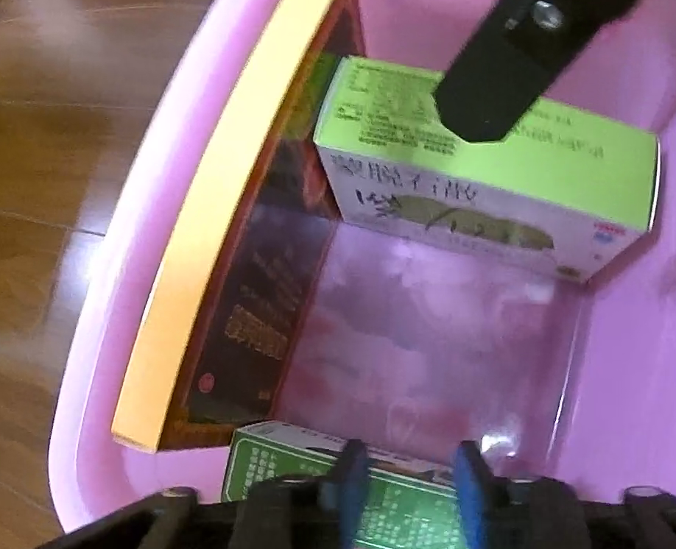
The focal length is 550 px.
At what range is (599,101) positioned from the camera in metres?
0.206

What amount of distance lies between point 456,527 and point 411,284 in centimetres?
11.8

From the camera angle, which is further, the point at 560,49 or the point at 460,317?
the point at 460,317

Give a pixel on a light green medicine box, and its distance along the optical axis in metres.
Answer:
(508, 163), 0.176 metres

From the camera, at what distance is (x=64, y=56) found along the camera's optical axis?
614mm

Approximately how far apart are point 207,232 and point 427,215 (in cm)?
10.1

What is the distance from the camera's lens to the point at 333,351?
255 millimetres

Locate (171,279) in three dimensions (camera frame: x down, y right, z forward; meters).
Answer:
(0.001, -0.047, 0.148)

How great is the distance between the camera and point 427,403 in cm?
24.2

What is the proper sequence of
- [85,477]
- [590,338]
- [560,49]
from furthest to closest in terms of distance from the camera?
[590,338] > [85,477] > [560,49]

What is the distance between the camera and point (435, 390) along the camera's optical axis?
0.243m

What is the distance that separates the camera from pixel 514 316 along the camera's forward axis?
245 millimetres

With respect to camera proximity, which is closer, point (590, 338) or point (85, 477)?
point (85, 477)

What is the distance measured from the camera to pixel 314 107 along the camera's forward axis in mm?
185

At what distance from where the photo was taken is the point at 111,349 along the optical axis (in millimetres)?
145

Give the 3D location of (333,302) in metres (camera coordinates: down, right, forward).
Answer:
(0.013, -0.002, 0.260)

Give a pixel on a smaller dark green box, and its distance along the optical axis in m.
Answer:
(405, 509), 0.178 m

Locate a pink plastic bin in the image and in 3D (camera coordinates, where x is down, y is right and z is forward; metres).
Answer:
(670, 318), at (0.012, 0.102, 0.147)

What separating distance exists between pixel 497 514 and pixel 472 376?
15.7 centimetres

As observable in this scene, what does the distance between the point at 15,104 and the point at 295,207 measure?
2.041 feet
